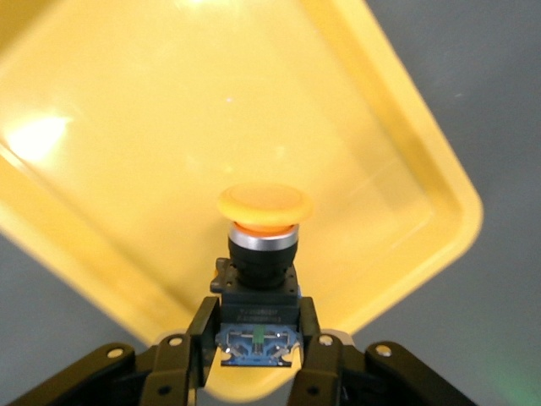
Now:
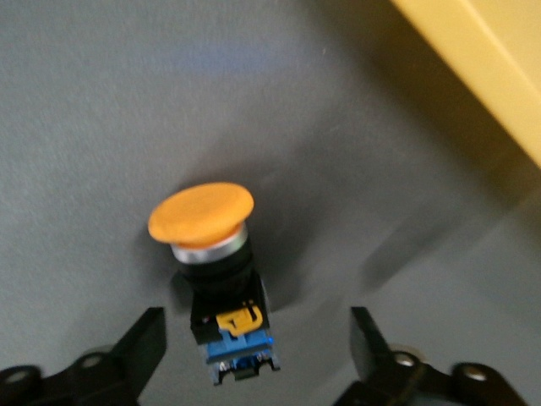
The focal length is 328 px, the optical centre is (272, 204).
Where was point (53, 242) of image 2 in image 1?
out of view
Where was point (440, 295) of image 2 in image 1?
[64, 328]
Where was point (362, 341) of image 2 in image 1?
on the gripper
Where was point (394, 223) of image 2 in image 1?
[18, 274]
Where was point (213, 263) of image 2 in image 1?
moved
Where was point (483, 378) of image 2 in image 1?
on the gripper
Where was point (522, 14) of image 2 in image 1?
[70, 177]
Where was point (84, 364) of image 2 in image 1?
on the gripper
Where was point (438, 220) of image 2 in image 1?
[49, 278]
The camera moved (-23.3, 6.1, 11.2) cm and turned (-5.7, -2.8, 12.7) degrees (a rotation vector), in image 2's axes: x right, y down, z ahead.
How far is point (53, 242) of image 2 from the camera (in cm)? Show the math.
Same point in image 1: out of view, so can't triangulate
Estimated depth ≈ 13.9 cm
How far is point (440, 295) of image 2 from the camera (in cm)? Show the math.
Same point in image 1: (64, 328)
Lens distortion: small
Without the rotation = (64, 328) rotated by (5.7, 2.8, -12.7) degrees = (119, 327)
Shift in x = 119 - 440 = -321 px
Pixels from centre = 119 - 272 = -153 px
Depth = (focal length · move right - pixels from centre · move ahead) / shift = (328 · (-23.3) - (-153) · 11.2) / (-321) = (-7642.4 - (-1713.6)) / (-321) = -5928.8 / (-321) = 18.5 cm
